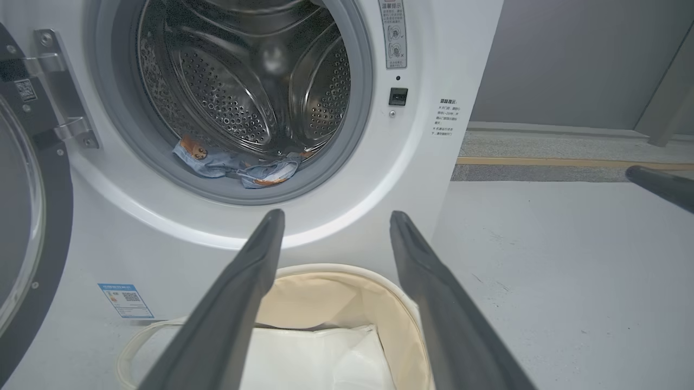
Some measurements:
So how far away from us is the point at (553,39) in this picture? Use centimetres. Roughly is fine. Say it as you would aloud.
One hundred twenty-three centimetres

what depth is the point at (407,104) at
Use centimetres. Roughly is fine. Say it as you would aloud.
Thirty-four centimetres

Can you tell if the point at (490,87) is more than 70 centimetres away from the camera? (yes/no)
Yes

How far off is the point at (524,33) from whoever took this picture? Use centimetres. Roughly is fine. Say it as you would aloud.
One hundred twenty-one centimetres

What's the camera's distance to the point at (212,33)? Use centimetres. Roughly is fine. Say it as you would aloud.
Fifty-eight centimetres

Range to the point at (278,33)? Use centimetres. Roughly is fine. Say it as you would aloud.
Fifty-eight centimetres

Could you estimate how far the point at (344,233) is from the camera? Use centimetres. Roughly is fine. Say it as you would aloud.
Forty-two centimetres

Between the point at (278,33) and the point at (344,233), how far is it? Use centimetres. Roughly is fine. Say it as you would aloud.
Forty-seven centimetres

